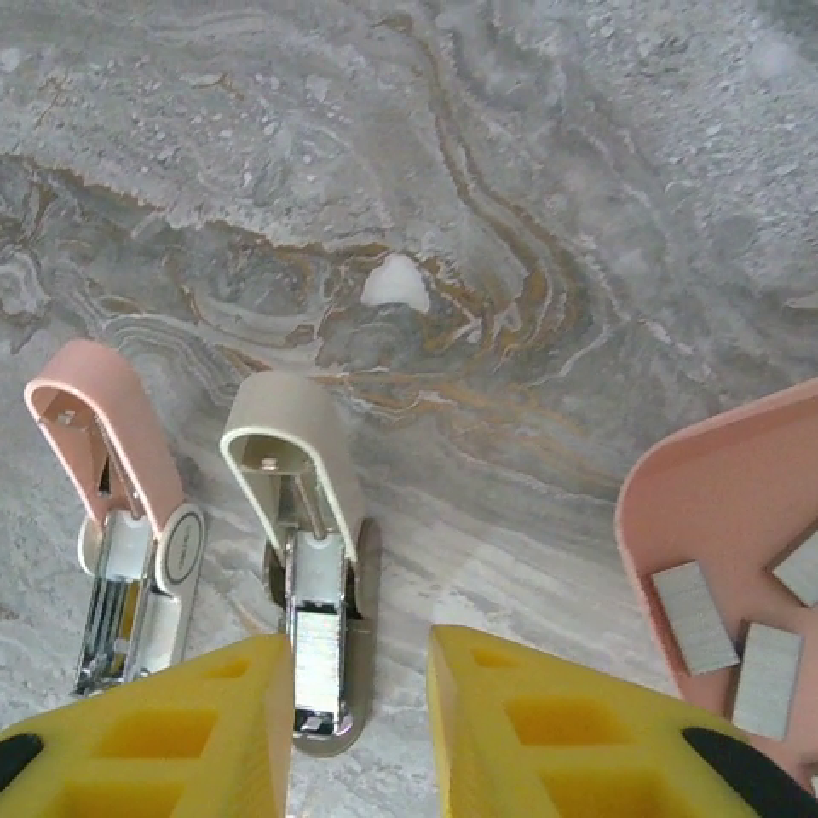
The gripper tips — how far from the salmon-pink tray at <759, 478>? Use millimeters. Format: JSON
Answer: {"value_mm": 135}
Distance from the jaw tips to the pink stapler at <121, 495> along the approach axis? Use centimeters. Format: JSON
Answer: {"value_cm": 8.8}
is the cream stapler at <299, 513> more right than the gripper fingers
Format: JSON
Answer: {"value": false}
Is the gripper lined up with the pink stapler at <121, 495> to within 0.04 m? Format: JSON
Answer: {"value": false}
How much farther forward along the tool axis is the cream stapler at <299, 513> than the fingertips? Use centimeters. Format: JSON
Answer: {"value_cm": 7.3}
